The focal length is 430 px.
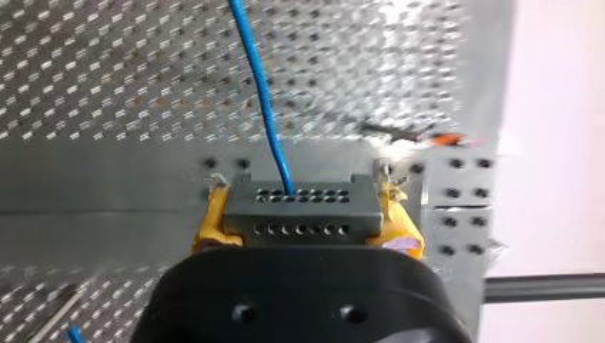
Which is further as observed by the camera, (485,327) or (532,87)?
(485,327)

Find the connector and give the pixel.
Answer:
(300,210)

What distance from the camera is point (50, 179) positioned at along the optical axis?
41.2cm

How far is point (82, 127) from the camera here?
0.408 m

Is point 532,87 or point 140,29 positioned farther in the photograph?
point 532,87

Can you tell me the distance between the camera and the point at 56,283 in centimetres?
42.7

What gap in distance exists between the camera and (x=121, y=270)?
43.2 centimetres

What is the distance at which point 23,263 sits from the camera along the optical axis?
421 millimetres

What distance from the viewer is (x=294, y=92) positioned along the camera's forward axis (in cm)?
42.0

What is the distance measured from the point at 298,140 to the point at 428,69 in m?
0.147

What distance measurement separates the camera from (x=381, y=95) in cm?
42.9

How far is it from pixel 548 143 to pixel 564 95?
0.176 feet

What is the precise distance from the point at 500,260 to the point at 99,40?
48.2 cm

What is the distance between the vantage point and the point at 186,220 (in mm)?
430

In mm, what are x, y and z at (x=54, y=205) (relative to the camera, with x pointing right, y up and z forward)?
(-240, -21, 416)

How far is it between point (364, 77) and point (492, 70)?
13.2 cm

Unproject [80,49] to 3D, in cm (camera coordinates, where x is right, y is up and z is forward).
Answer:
(-20.5, 12.3, 39.6)

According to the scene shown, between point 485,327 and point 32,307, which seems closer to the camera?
point 32,307
